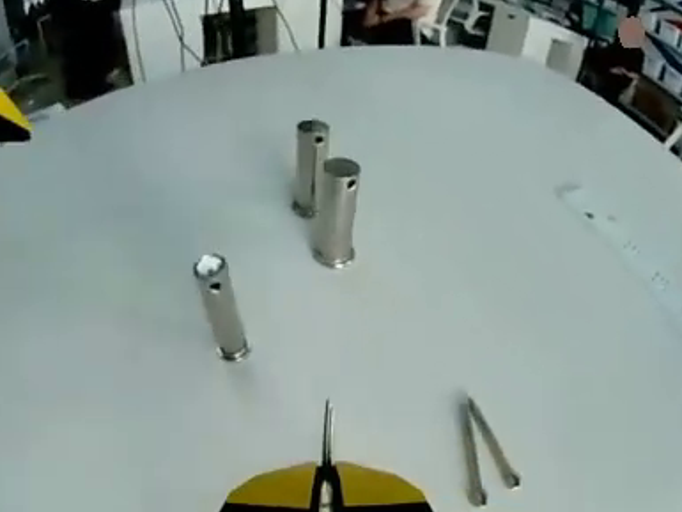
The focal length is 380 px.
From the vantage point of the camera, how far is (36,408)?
0.458ft

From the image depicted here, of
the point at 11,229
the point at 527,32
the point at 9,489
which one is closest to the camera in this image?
the point at 9,489

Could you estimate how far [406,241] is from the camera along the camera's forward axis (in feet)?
0.818

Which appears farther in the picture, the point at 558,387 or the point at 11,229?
the point at 11,229

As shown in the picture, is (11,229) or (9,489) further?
(11,229)

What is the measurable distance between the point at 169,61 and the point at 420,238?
6.252 feet

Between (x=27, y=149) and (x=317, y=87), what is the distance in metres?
0.370

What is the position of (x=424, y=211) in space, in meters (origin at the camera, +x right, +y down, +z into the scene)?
(0.062, -0.033, 0.274)

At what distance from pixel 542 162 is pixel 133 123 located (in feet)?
1.481

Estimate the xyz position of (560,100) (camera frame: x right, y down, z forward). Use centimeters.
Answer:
(41.4, -30.1, 57.5)

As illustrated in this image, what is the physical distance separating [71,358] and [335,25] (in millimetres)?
2139

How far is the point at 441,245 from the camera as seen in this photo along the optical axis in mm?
250

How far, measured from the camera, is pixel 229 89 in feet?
1.369

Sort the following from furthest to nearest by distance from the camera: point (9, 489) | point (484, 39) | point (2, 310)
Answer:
point (484, 39) → point (2, 310) → point (9, 489)

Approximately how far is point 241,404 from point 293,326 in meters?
0.051

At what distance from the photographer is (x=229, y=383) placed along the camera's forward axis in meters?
0.169

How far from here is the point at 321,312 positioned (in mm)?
203

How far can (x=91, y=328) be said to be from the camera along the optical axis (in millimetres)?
179

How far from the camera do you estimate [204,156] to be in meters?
0.305

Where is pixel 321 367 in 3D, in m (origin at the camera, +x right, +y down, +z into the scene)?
(-0.009, 0.055, 0.180)

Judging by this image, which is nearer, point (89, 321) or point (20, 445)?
point (20, 445)

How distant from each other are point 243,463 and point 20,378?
0.144 meters

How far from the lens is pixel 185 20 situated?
1.473 m
